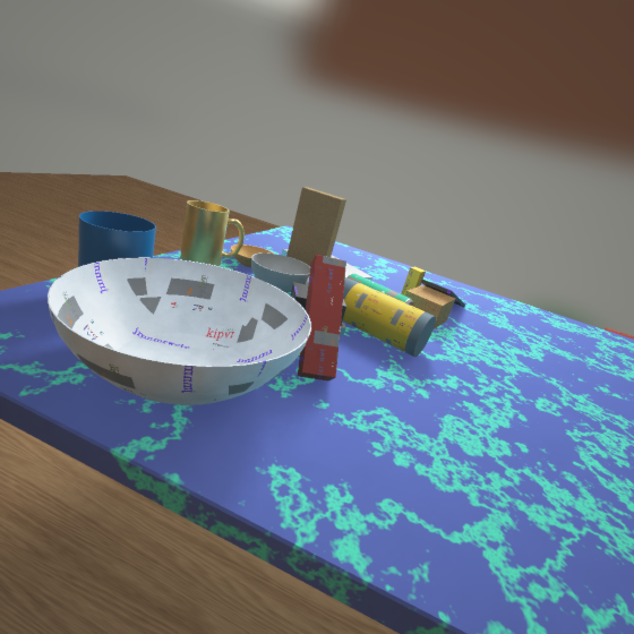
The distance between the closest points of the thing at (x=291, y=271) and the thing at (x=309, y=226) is 26 mm.
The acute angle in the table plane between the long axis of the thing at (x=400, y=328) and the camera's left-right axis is 35°.
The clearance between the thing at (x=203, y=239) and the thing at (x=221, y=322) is 205 mm.
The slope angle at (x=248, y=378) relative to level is 70°.
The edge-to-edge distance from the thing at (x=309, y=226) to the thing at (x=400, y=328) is 65 mm.
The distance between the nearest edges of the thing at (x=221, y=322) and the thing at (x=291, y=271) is 157 mm.
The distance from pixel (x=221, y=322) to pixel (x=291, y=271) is 292 mm.
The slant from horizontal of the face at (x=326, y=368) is 48°.
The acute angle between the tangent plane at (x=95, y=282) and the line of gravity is 21°.
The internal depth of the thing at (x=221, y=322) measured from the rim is 77 mm.
